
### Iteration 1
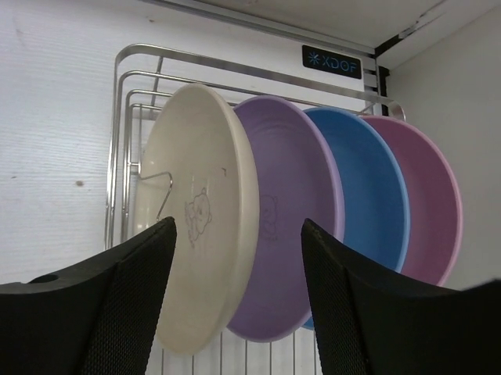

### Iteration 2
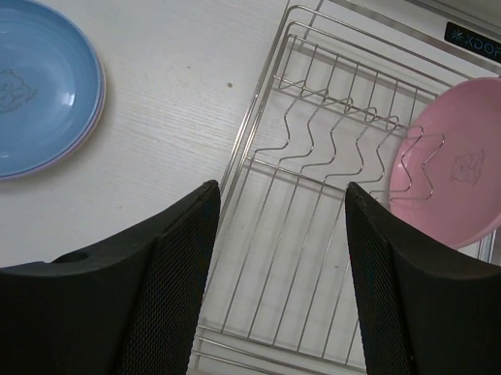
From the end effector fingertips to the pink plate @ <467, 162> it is 32.4 centimeters.

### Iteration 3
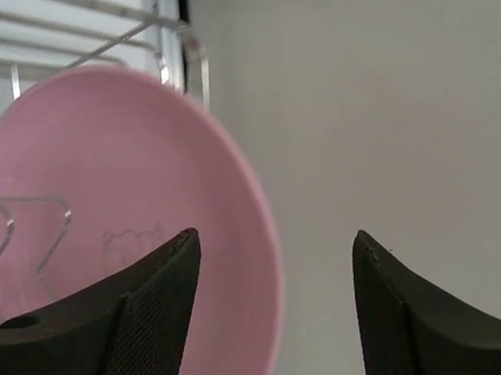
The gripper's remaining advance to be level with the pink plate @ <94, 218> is 5.7 centimeters.
